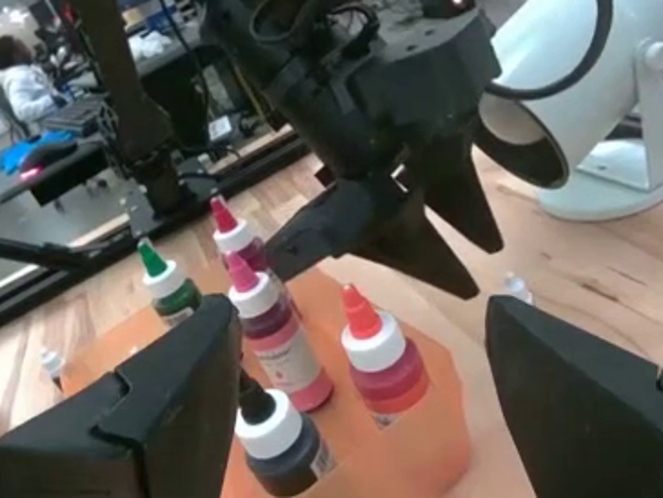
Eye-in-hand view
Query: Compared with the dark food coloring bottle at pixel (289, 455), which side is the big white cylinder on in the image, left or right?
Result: Right
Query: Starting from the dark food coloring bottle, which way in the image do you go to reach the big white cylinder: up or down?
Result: Up
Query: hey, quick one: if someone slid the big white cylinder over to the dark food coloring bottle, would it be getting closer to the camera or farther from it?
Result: Closer
